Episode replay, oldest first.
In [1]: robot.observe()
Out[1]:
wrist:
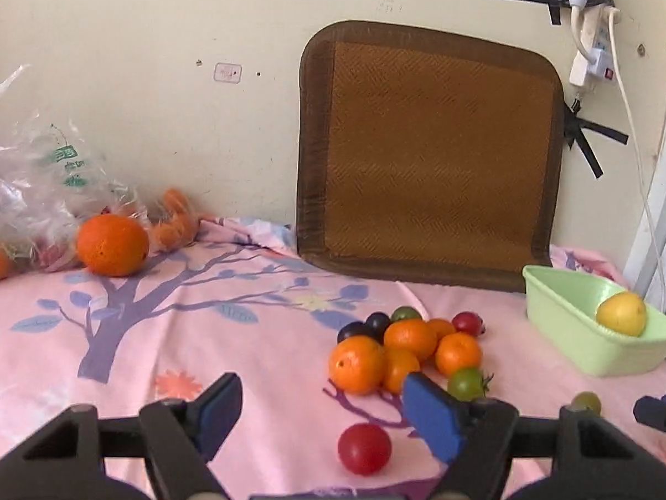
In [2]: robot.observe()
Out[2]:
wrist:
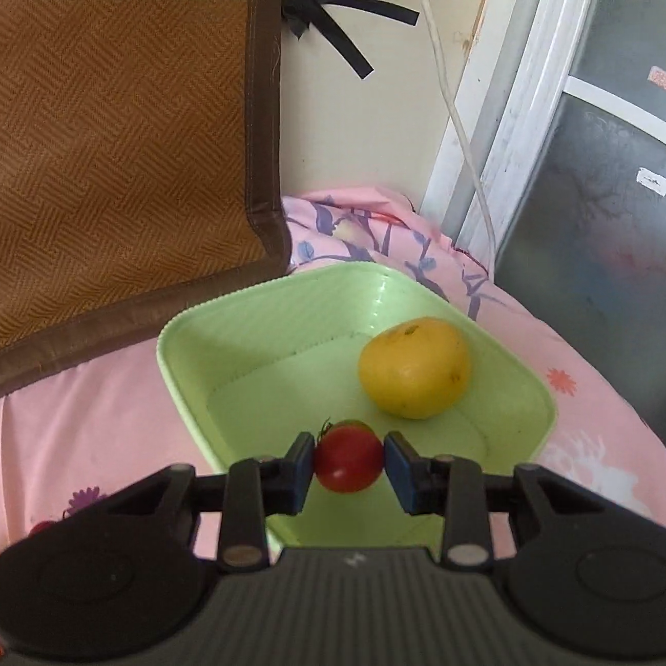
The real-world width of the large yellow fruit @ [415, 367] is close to 0.06 m.
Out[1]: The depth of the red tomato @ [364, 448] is 0.20 m.
